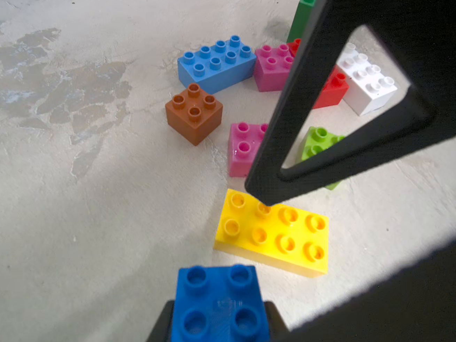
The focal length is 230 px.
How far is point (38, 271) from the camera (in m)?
0.126
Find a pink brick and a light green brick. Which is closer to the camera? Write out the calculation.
Pink brick: pixel (274, 60), depth ≈ 19.3 cm
Light green brick: pixel (318, 140), depth ≈ 16.2 cm
Depths: 16.2 < 19.3
Closer to the camera: light green brick
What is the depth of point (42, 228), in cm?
13.6
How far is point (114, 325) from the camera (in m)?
0.117
